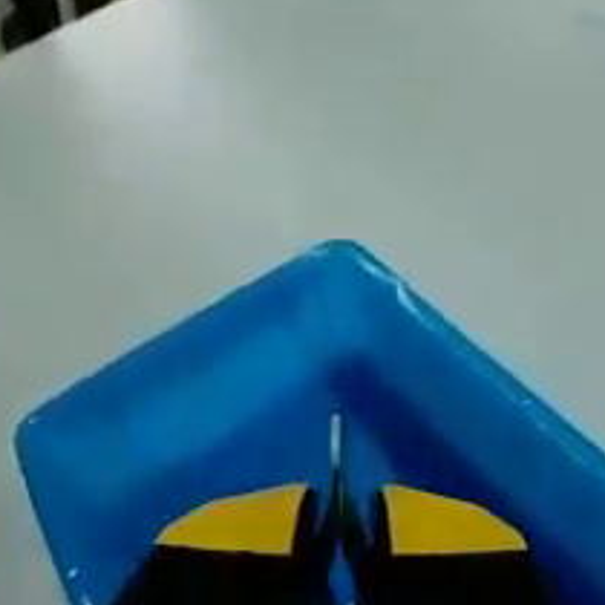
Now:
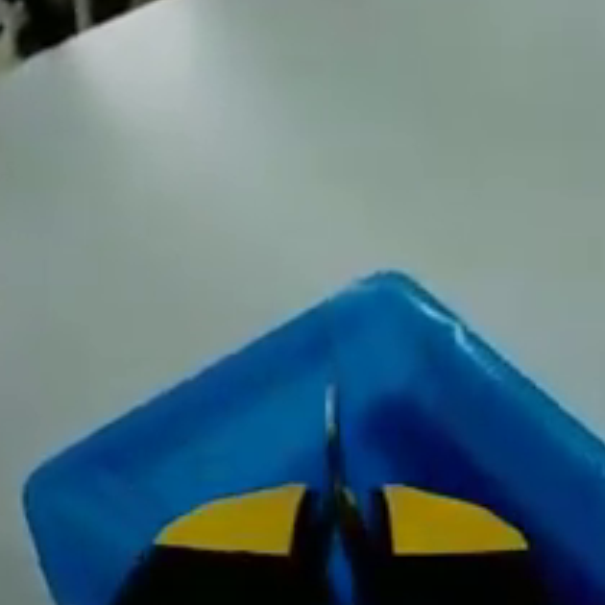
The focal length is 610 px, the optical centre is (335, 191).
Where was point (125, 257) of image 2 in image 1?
[107, 234]
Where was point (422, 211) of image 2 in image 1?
[383, 190]
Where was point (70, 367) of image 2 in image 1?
[56, 335]
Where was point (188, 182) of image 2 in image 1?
[167, 165]
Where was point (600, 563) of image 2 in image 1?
[534, 504]
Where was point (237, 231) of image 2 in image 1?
[211, 209]
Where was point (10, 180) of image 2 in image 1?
out of view
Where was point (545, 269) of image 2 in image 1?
[496, 242]
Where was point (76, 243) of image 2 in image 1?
[61, 222]
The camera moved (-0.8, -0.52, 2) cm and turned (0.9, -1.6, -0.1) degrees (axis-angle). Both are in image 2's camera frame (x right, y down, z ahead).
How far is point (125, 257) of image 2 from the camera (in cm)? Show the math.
In image 1: (107, 234)
Lens distortion: too large to triangulate
Depth ~ 28.5 cm
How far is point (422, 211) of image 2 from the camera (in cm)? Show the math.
In image 1: (383, 190)
Lens distortion: small
Corrected for the turn = (383, 190) rotated by (-0.9, 1.6, 0.1) degrees = (400, 200)
Disparity in x = 400 - 422 = -22 px
Pixels from centre = 400 - 335 = 65 px
Depth = (focal length * move right - pixels from centre * move ahead) / disparity = (610 * (-0.8) - 65 * 2) / (-22) = (-488 - 130) / (-22) = -618 / (-22) = 28.1 cm
